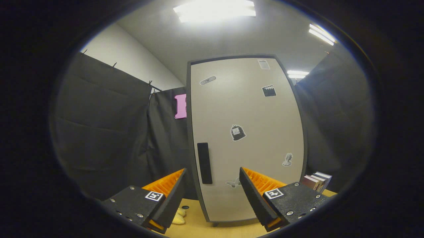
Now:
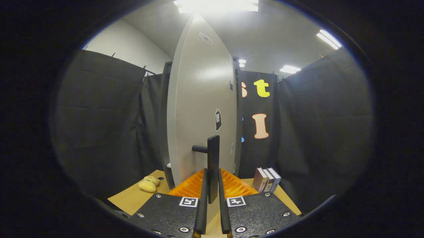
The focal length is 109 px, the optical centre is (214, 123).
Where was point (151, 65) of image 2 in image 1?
[157, 82]
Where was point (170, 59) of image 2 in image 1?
[175, 77]
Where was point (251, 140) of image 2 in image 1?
hidden
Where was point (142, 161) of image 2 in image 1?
hidden
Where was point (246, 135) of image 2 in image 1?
hidden
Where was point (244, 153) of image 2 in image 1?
hidden
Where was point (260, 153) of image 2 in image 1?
hidden
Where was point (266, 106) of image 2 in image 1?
hidden
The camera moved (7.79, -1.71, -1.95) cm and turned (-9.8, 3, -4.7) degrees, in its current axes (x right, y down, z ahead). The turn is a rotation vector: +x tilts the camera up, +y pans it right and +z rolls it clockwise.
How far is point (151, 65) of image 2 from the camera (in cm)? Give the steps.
In image 1: (157, 82)
Lens distortion: too large to triangulate
Depth by eye: about 144.4 cm
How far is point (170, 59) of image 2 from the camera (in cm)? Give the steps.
In image 1: (175, 77)
Lens distortion: too large to triangulate
Depth by eye: about 208.3 cm
